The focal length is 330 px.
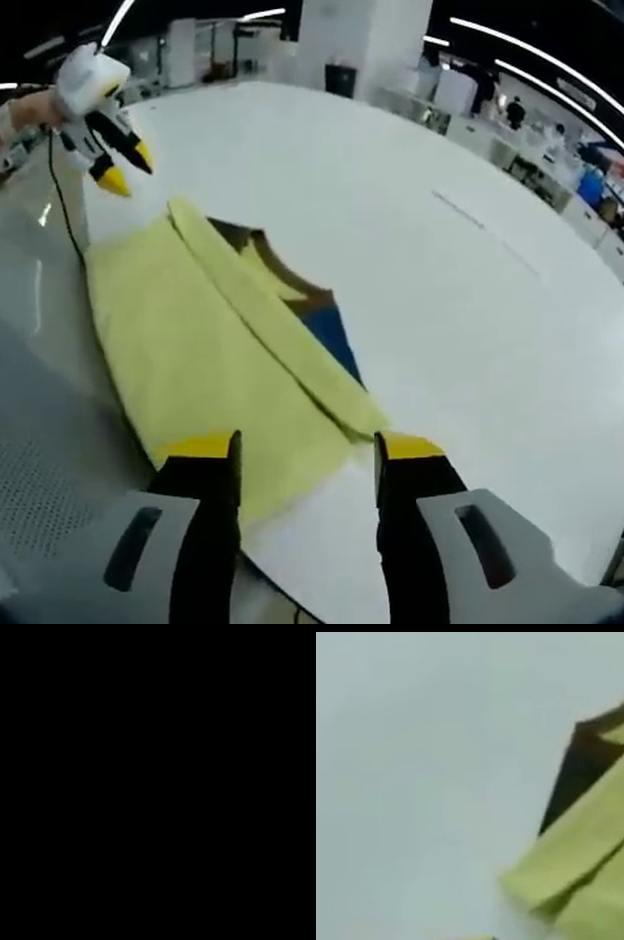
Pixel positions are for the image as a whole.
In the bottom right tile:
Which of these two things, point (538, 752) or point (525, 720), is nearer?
point (538, 752)

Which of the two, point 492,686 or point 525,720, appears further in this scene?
point 492,686

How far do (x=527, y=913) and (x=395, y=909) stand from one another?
92 mm

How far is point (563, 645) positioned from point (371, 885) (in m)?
0.287

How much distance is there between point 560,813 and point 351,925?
172 millimetres

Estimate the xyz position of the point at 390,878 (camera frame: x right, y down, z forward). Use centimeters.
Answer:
(-6.0, 6.4, 23.1)

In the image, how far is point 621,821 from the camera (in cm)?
19.2

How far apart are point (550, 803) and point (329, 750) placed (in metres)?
0.242

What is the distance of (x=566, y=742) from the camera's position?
246mm

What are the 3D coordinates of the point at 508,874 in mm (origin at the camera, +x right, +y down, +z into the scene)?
(22, 54, 197)

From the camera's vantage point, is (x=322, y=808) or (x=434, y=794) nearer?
(x=434, y=794)

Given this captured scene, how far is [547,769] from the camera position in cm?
23.9

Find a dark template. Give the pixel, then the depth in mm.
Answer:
(583, 753), 230 mm

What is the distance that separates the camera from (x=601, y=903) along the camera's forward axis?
0.562ft

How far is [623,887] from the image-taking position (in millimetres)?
172

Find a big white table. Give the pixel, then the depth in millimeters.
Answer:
(326, 775), 314 millimeters

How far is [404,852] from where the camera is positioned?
9.39 inches

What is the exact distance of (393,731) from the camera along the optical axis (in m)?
0.314

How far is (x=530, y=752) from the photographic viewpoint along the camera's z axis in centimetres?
25.2
